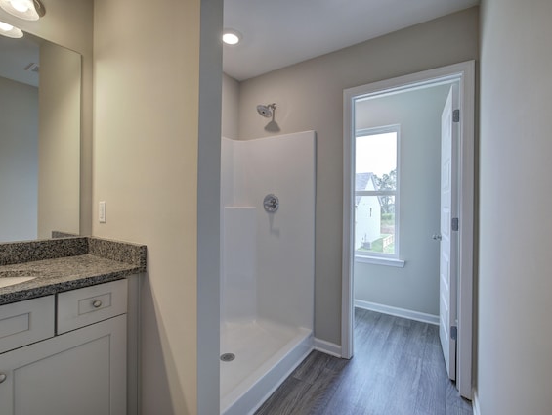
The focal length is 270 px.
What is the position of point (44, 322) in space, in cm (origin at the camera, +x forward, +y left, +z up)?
(103, 87, -43)

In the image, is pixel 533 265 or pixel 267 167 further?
pixel 267 167

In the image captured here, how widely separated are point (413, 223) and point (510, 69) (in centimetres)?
214

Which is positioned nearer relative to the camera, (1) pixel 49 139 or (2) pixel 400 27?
(1) pixel 49 139

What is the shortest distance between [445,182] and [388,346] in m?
1.45

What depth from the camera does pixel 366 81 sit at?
2061 millimetres

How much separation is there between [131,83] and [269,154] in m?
1.34

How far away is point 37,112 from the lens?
1.48m

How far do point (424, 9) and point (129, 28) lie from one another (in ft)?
5.75

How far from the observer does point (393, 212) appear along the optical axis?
10.1 ft

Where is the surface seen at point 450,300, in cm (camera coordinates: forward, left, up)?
(181, -118, -63)

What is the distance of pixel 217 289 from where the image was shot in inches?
48.0

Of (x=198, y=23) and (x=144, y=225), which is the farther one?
(x=144, y=225)

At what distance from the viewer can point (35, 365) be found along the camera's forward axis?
102 centimetres

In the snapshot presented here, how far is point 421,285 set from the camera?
284cm

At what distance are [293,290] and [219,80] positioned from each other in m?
1.81

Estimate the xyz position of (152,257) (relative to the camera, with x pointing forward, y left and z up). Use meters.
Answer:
(1.30, 0.59, -0.24)

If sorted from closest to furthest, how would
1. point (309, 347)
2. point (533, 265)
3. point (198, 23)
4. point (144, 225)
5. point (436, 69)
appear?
point (533, 265) → point (198, 23) → point (144, 225) → point (436, 69) → point (309, 347)

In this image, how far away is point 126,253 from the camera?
1378 millimetres

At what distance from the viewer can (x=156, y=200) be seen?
1276 mm

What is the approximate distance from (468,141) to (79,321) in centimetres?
225

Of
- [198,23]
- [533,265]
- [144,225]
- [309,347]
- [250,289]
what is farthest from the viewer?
[250,289]

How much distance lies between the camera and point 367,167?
3276 mm
